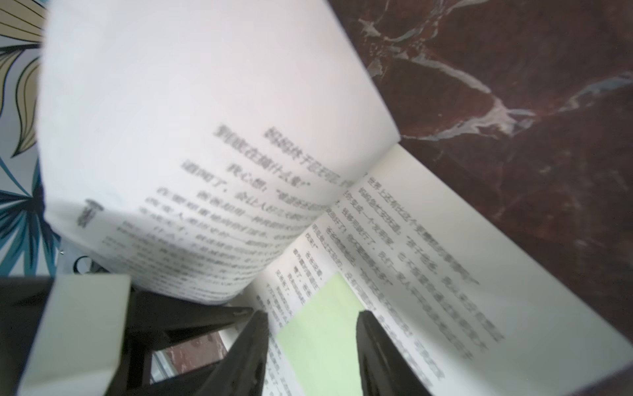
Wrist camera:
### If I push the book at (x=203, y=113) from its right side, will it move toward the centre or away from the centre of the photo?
away from the centre

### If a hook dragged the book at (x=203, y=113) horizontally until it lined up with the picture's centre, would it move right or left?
right

